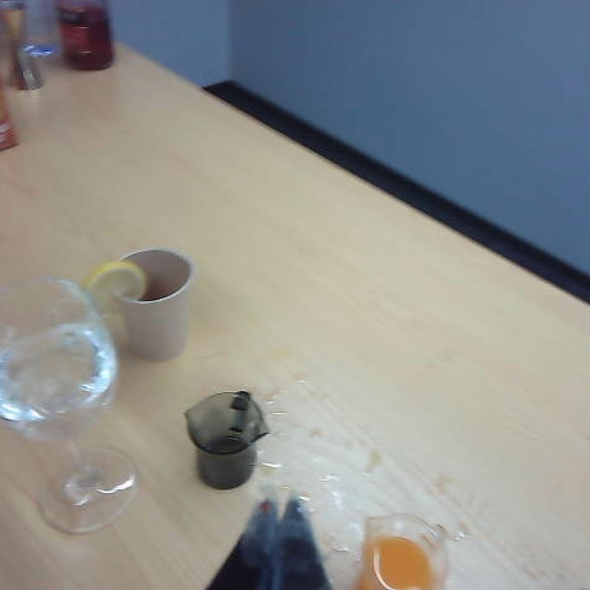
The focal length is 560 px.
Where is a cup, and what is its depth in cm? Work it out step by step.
Pixel: (156, 318)
Endpoints: (148, 358), (161, 248)
Span in pixels = sqrt((161 - 148)**2 + (358 - 248)**2) = 111 px
Actual span ~ 10.8 cm
Distance from the camera = focal length * actual span / span in pixels = 560 * 10.8 / 111 = 54.5 cm
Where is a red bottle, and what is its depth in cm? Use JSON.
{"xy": [87, 48], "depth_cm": 98.6}
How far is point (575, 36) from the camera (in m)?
1.480
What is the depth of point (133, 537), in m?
0.432
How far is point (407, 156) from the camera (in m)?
2.064
